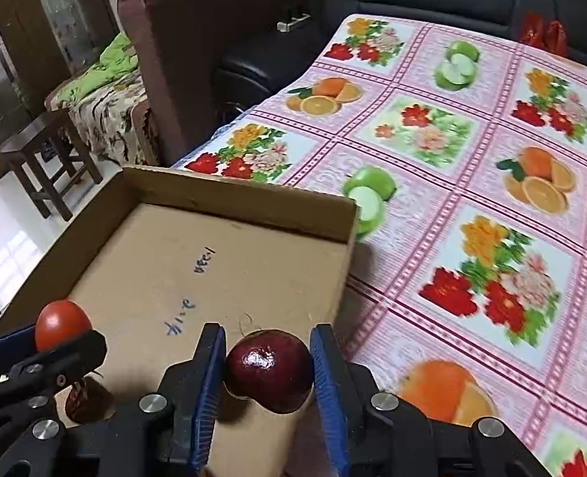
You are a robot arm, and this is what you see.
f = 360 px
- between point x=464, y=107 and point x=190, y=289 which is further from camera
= point x=464, y=107
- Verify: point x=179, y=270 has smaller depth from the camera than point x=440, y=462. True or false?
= False.
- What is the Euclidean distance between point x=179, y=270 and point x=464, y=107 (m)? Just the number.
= 0.320
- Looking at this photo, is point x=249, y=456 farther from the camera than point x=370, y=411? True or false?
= True.
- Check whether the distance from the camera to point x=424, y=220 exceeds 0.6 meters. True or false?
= False.
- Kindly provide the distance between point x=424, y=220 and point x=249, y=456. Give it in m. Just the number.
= 0.198
